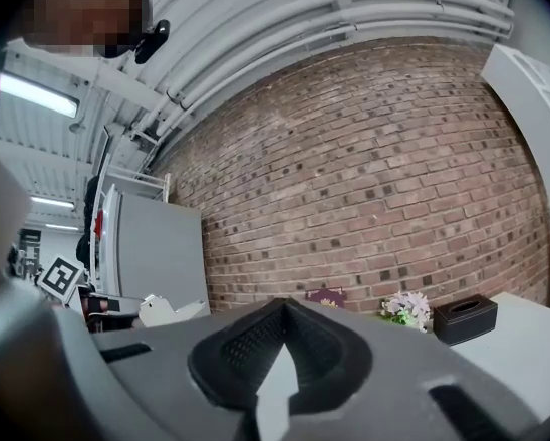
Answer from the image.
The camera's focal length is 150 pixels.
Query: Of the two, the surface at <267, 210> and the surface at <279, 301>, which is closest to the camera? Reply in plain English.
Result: Looks like the surface at <279, 301>.
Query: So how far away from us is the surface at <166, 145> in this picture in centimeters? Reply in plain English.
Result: I'd estimate 170.7 centimeters.
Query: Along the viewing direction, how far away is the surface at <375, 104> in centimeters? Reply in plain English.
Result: I'd estimate 57.9 centimeters.
